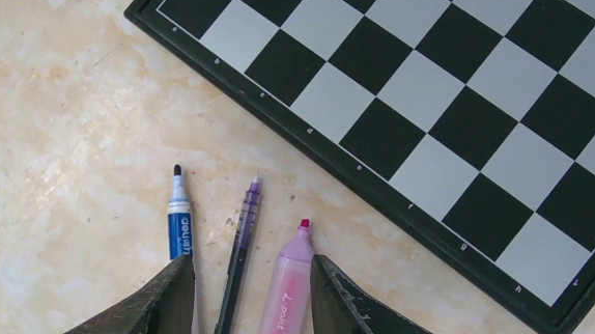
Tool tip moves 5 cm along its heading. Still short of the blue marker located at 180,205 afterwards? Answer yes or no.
yes
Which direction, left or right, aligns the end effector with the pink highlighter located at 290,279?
right
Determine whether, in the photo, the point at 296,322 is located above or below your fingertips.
below
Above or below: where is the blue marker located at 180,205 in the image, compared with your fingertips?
above
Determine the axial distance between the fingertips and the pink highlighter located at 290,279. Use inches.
roughly 2 in
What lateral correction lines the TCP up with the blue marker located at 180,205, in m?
0.05 m left
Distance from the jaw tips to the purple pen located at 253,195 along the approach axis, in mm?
roughly 101 mm
